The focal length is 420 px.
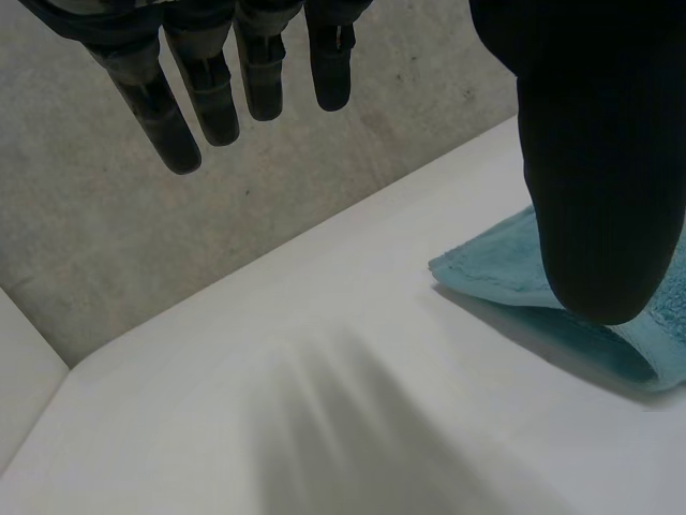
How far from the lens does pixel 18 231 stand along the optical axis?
1.882 ft

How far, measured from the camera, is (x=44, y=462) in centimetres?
38.1

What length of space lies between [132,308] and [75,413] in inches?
8.43

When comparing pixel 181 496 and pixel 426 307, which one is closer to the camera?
pixel 181 496

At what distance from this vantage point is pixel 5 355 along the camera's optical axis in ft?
1.632

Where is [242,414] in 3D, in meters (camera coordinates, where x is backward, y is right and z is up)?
(-0.326, -0.079, -0.119)

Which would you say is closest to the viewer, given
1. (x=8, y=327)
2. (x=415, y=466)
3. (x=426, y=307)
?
(x=415, y=466)

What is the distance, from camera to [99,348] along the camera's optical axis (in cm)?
63.4

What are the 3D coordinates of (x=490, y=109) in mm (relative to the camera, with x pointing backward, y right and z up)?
(-758, 265, 273)

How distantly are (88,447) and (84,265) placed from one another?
1.056 feet

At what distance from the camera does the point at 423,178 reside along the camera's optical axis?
674 millimetres

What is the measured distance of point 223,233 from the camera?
65.7 centimetres

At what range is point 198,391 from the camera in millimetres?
388

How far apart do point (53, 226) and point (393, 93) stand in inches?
21.77

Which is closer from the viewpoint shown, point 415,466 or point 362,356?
point 415,466

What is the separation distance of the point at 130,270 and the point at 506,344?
1.830 ft

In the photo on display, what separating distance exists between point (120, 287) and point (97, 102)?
0.860ft

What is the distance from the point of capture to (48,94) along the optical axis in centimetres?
55.1

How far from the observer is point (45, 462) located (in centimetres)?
38.0

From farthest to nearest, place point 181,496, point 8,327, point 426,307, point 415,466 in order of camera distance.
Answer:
point 8,327, point 426,307, point 181,496, point 415,466

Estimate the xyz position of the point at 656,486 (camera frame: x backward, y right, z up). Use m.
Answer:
(-0.162, 0.121, -0.087)

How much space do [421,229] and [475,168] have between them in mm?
169
